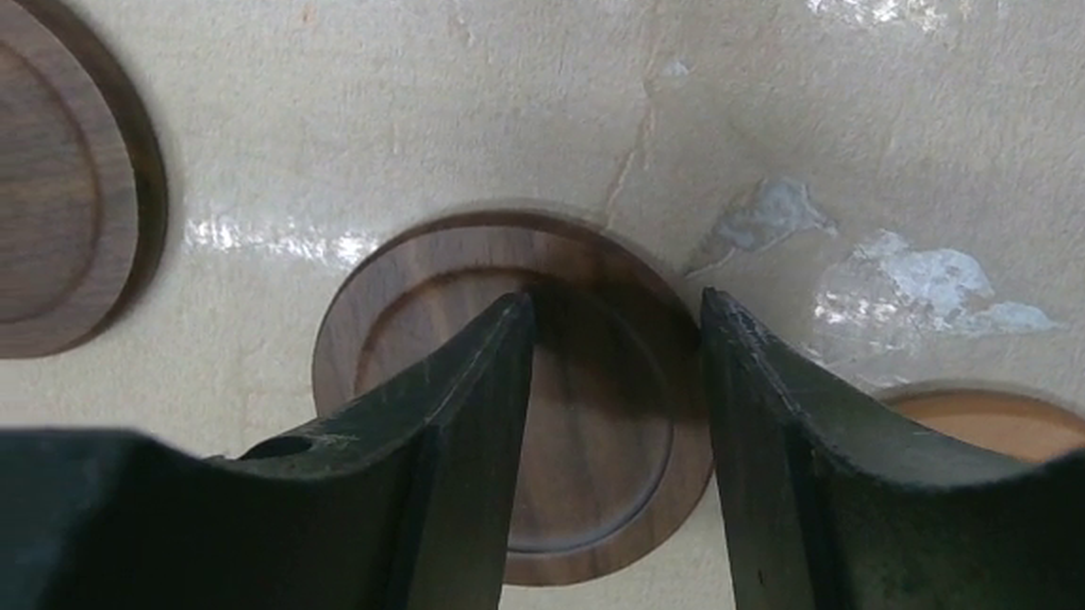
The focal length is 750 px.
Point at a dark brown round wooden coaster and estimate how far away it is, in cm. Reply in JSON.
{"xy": [82, 169], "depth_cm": 15.4}
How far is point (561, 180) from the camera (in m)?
0.150
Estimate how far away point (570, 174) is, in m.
0.149
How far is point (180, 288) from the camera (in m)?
0.167
